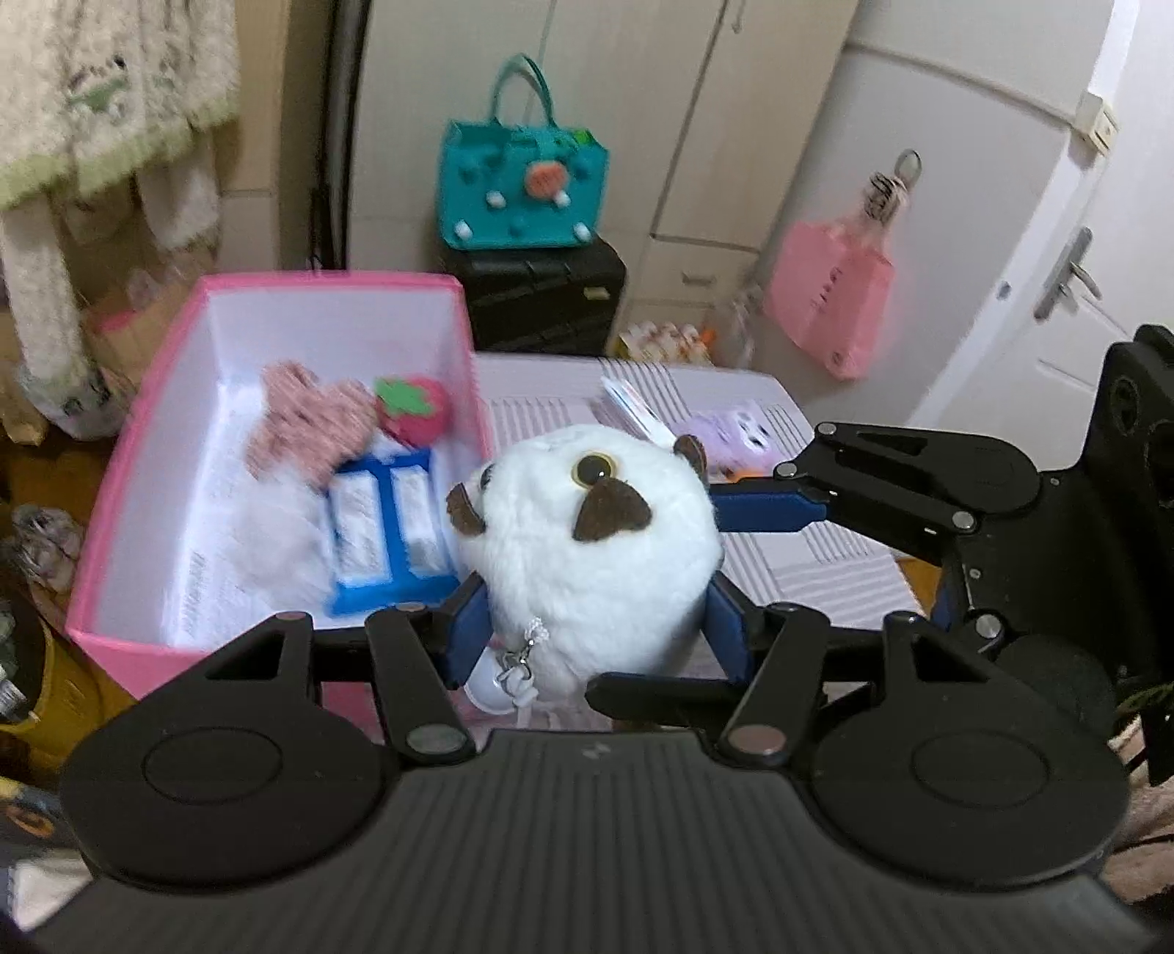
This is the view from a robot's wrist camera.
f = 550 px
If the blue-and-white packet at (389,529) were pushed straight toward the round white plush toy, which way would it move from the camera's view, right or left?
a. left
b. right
b
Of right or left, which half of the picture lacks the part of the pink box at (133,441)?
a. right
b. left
a
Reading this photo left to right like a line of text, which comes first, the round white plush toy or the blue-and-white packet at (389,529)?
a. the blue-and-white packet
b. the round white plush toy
a
